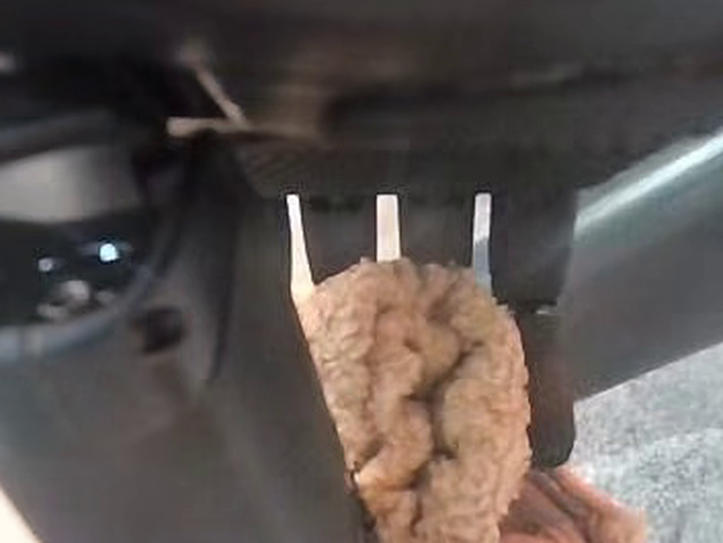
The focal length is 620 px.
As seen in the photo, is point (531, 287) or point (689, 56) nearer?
point (689, 56)

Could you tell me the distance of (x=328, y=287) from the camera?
92 millimetres

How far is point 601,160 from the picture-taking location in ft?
0.209

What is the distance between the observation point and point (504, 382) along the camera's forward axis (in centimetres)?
8.5

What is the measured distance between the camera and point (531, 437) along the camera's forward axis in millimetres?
103

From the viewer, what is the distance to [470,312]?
0.294 feet

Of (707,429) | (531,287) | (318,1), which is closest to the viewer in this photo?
(318,1)

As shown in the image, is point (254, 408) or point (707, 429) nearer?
point (254, 408)

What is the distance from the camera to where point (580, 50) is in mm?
52

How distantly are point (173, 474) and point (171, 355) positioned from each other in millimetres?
13

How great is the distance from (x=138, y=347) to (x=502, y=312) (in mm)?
56

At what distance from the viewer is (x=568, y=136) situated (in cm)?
6.0

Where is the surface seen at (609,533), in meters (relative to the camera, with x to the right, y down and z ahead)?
(0.044, 0.047, 0.103)

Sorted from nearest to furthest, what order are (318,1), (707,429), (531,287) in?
(318,1) → (531,287) → (707,429)

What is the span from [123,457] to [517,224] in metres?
0.070

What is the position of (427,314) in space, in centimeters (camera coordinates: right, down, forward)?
(1.0, 0.6, 8.9)

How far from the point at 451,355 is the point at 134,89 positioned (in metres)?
0.053

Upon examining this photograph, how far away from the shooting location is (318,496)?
0.065m

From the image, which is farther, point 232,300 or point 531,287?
point 531,287

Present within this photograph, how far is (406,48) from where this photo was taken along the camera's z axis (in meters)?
0.051

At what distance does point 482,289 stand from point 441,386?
16mm

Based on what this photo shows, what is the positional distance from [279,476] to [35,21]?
0.043 meters

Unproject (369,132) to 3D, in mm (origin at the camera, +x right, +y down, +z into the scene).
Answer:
(1, -13, 59)
